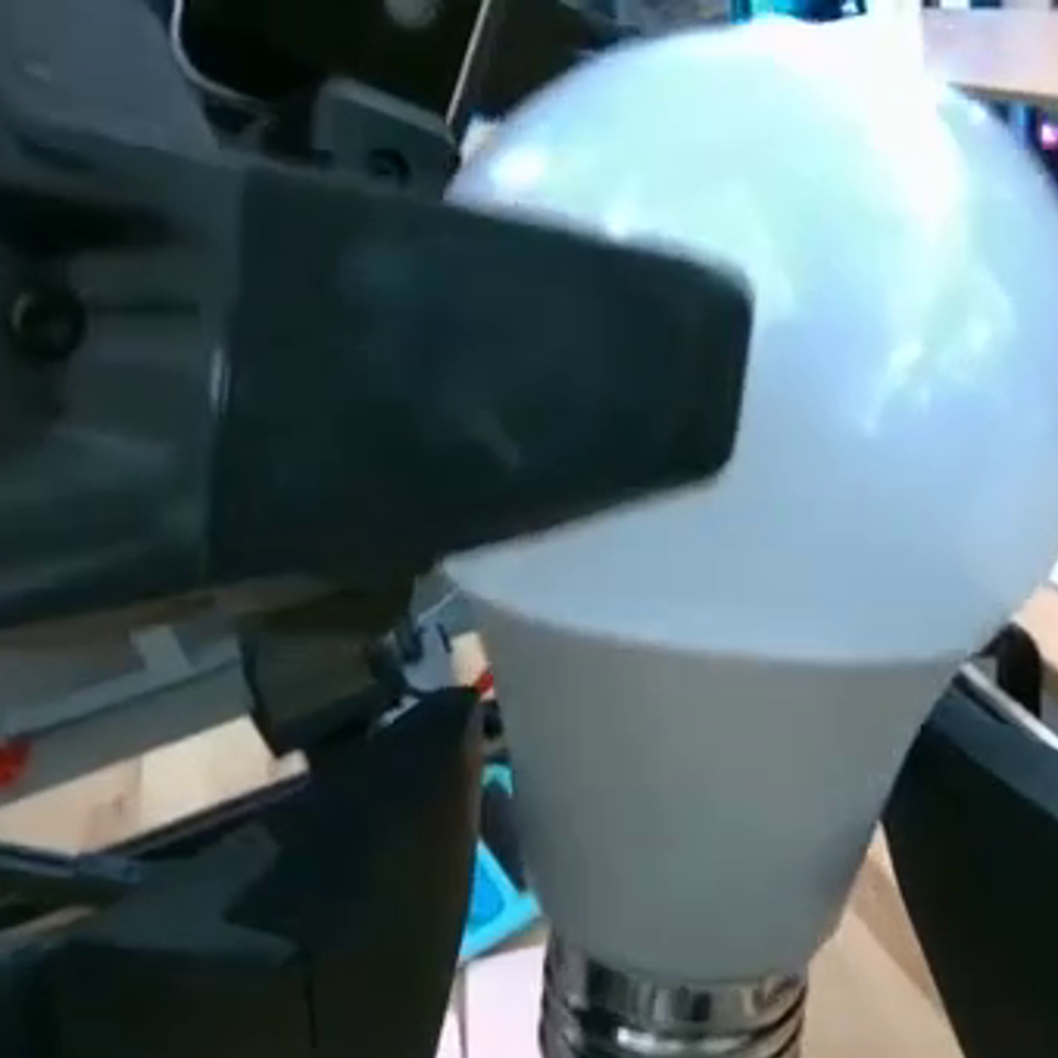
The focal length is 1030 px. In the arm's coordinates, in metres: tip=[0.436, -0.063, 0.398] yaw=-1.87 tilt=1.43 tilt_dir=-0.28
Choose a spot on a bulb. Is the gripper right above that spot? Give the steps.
Bulb: at (731, 628)
Spot straight below the gripper: (712, 734)
Gap right in the image: about 0.003 m
Gap up in the image: about -0.030 m, ignoring height (the point only appears above the landing spot because of the viewpoint)
Image right, in the arm's axes = (cos(yaw), sin(yaw)) = (cos(-1.87), sin(-1.87)) = (-0.295, -0.956)
Image up, in the arm's axes = (-sin(yaw), cos(yaw)) = (0.956, -0.295)
Move = gap right * image right + gap up * image up = 0.003 * (-0.295, -0.956) + (-0.030) * (0.956, -0.295) = (-0.030, 0.006) m
Goal = tip + move = (0.436, -0.063) + (-0.030, 0.006) = (0.406, -0.057) m
Length of the move = sqrt((-0.030)^2 + 0.006^2) = 0.031 m
Lined up (within 0.02 m)? 0.031 >= 0.02, so no
